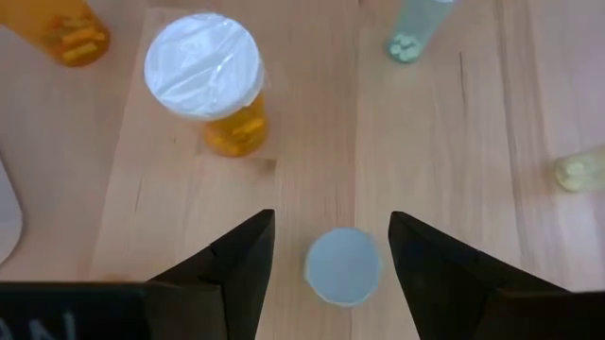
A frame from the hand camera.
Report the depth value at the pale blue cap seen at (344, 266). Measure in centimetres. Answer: The camera is 10.8 centimetres from the pale blue cap seen at (344, 266).
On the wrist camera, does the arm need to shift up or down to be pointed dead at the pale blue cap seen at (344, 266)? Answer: Down, in the camera frame.
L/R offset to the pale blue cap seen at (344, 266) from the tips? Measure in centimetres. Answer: Something like 0.4 centimetres to the right.
